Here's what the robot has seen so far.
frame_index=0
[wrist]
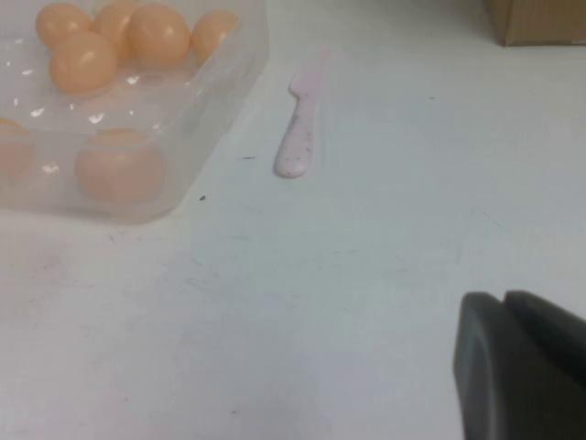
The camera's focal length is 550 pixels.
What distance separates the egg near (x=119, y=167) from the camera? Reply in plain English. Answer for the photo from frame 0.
I'd say 292 mm.
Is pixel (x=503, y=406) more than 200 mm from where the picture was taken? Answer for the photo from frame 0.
No
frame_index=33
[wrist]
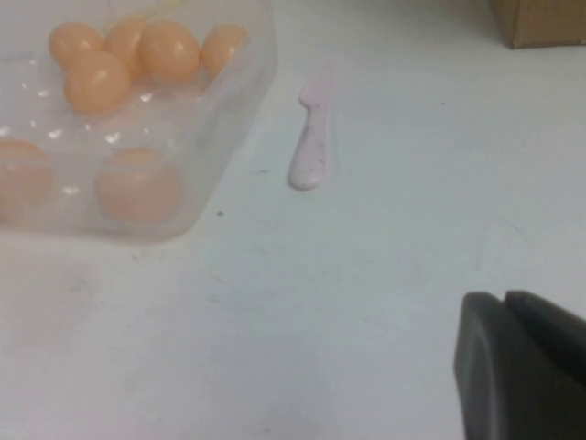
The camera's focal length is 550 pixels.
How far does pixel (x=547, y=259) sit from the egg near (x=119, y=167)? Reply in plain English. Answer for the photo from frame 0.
It's about 224 mm.
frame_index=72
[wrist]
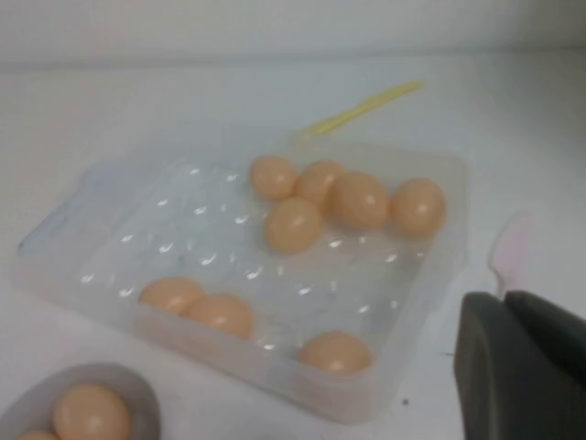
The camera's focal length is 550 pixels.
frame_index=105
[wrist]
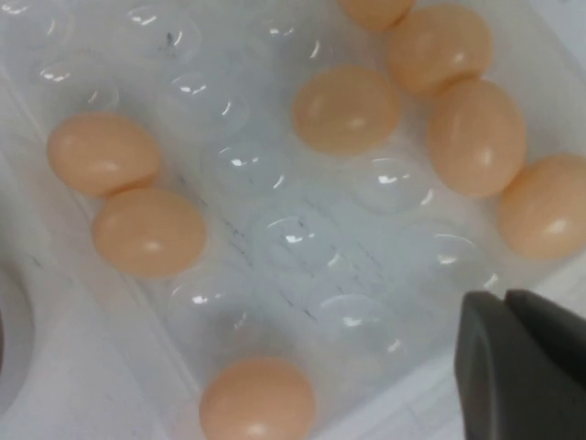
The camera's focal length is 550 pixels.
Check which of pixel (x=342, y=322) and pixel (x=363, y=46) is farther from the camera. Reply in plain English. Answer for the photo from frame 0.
It's pixel (x=363, y=46).
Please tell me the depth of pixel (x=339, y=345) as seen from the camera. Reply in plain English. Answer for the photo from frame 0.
Roughly 255 mm.
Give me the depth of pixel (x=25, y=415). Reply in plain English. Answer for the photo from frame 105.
It's 291 mm away.
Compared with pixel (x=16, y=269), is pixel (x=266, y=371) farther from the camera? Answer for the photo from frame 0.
No
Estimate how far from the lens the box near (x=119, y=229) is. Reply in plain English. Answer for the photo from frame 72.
Depth: 557 mm.
